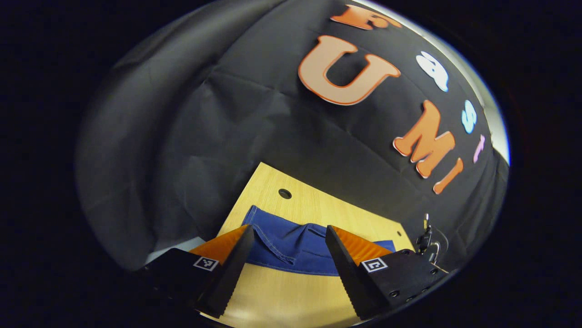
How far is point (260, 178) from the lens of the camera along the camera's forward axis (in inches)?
22.98

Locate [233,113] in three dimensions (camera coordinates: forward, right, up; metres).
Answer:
(0.500, -0.222, 0.236)

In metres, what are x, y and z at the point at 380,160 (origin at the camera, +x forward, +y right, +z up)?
(0.566, 0.407, 0.032)

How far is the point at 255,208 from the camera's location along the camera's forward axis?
16.23 inches

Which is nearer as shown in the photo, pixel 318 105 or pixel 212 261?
pixel 212 261

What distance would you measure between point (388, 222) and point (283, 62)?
3.921 ft

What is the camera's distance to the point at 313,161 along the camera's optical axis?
2.090 feet

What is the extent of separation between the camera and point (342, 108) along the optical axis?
1.533 ft

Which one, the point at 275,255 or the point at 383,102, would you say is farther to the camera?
the point at 383,102

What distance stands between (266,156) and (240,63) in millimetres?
472

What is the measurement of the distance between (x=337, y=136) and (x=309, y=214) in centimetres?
36.1

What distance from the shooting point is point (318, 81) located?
0.432 meters

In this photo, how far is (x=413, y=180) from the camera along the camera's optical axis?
0.585 metres

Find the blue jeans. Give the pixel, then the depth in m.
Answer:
[291,246], 0.337 m

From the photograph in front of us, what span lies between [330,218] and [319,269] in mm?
291

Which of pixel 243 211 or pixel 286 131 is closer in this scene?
pixel 243 211

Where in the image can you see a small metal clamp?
[424,239]

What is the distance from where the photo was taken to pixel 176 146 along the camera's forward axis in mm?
439

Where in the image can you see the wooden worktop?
[282,292]

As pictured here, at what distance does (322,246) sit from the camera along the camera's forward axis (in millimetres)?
376
